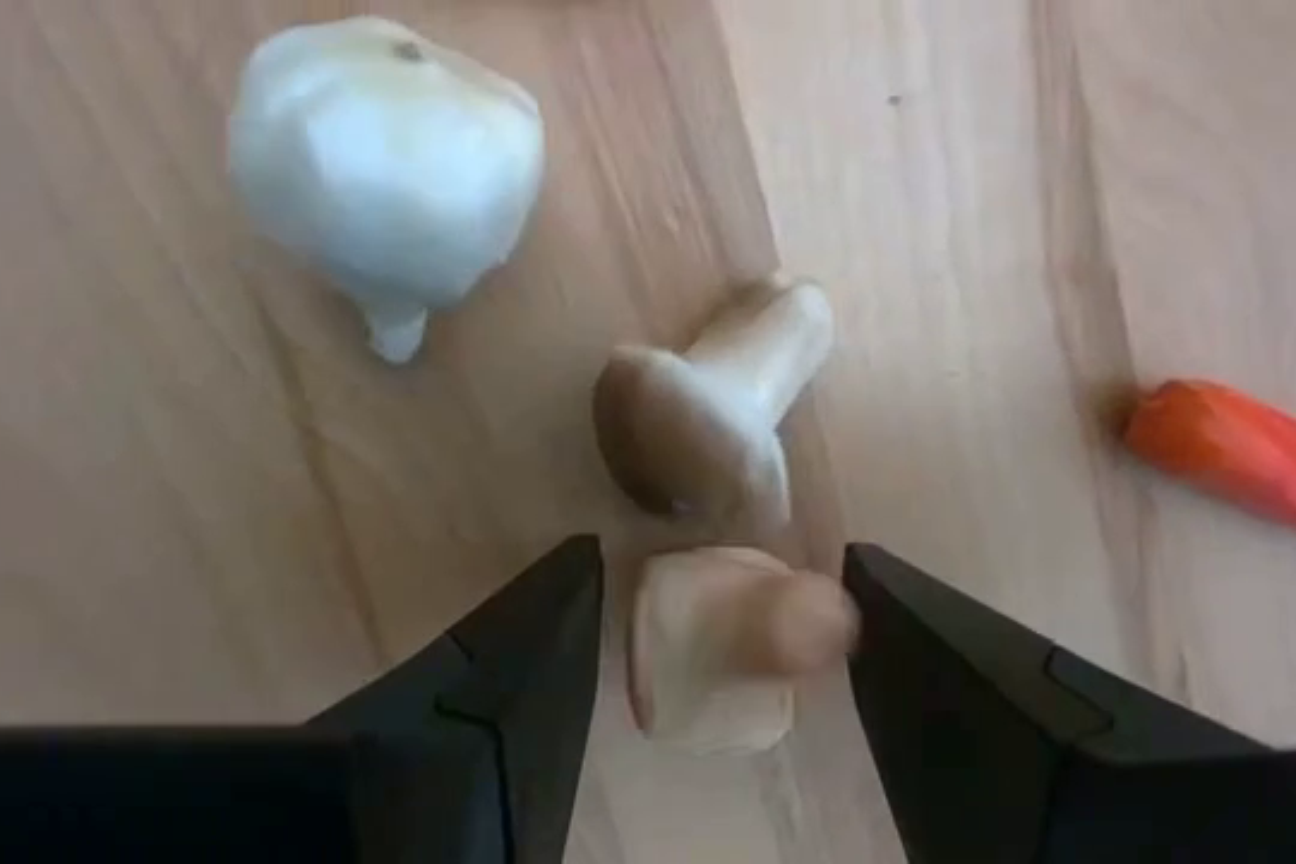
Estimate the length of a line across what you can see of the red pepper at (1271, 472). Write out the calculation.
Actual size: about 1.5 cm
Opposite edges: (1253, 515), (1294, 418)
Size in pixels = sqrt((1294 - 1253)^2 + (515 - 418)^2) = 105 px
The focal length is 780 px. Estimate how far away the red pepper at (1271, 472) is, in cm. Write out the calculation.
Depth = focal length * actual size / size in pixels = 780 * 1.5 / 105 = 11.1 cm
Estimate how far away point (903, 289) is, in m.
0.11
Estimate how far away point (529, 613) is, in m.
0.08
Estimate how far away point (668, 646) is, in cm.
9.5
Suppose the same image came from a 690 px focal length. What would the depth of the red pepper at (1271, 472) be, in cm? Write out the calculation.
Depth = focal length * actual size / size in pixels = 690 * 1.5 / 105 = 9.9 cm
